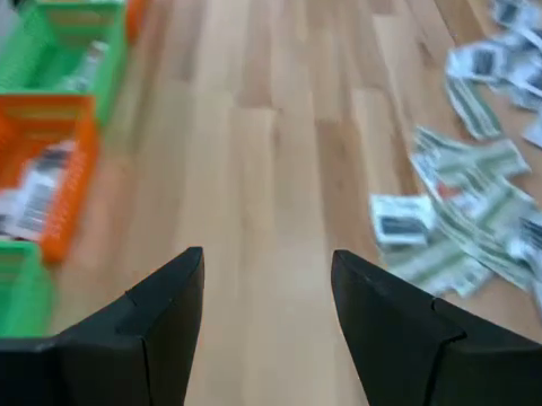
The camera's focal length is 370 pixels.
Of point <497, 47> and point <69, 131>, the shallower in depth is point <69, 131>.
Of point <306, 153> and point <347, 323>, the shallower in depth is point <347, 323>.
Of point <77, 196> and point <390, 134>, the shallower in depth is point <77, 196>.
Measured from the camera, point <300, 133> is 14.8 inches away.
